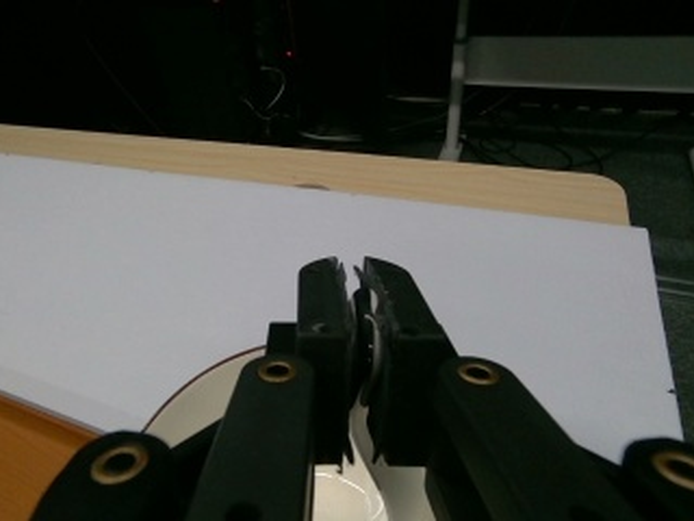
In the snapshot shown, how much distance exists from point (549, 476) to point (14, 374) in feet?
0.994

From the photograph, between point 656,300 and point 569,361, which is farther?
point 656,300

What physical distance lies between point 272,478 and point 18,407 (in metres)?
0.251

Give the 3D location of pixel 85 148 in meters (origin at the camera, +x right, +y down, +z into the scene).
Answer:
(-0.297, -0.127, 0.507)

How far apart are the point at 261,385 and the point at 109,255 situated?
0.316 m

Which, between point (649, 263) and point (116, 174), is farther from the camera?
point (116, 174)

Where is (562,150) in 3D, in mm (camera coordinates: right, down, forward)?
(749, -384, 1724)

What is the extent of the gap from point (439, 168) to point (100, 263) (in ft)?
0.959

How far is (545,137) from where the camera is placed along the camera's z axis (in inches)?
70.62

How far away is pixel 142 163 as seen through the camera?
0.474 metres

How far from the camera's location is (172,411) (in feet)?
0.514

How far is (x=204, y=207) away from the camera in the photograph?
374 millimetres

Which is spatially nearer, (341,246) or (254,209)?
(341,246)

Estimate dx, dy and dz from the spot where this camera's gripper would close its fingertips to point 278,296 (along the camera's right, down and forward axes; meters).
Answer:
(-0.041, 0.014, 0.181)

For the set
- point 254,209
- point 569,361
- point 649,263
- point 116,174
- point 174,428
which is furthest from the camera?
point 116,174

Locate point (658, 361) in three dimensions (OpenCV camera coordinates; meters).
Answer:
(0.152, 0.050, 0.246)

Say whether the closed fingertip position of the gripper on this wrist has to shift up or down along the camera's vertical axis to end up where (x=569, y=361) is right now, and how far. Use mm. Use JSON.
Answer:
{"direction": "down", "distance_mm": 42}

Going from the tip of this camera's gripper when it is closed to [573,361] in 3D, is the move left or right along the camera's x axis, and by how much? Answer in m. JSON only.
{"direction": "right", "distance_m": 0.115}

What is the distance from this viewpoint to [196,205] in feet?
1.234

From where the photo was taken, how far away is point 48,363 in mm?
263

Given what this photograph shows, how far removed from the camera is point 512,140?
180.2cm

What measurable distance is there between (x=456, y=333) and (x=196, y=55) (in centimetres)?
134.8

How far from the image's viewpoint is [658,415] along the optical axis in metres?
0.225

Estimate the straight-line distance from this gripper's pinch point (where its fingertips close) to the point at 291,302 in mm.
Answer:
180

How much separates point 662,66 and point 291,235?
4.743 ft

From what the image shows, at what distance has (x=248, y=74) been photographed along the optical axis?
1.552 meters

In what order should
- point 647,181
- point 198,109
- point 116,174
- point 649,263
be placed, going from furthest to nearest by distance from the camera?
point 647,181 → point 198,109 → point 116,174 → point 649,263
